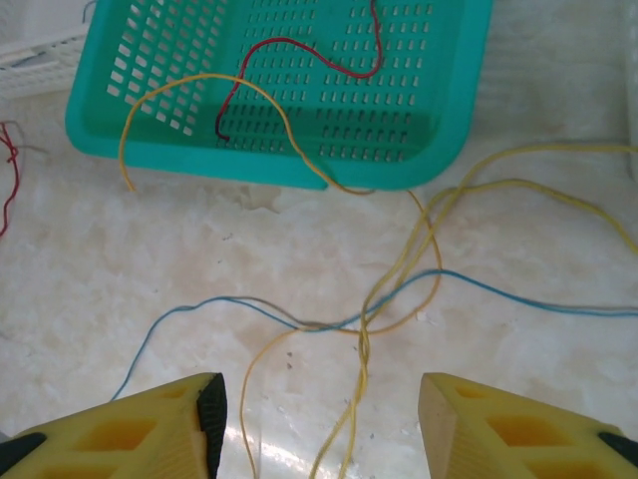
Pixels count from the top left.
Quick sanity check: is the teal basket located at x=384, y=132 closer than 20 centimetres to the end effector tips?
No
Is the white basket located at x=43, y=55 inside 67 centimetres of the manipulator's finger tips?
Yes
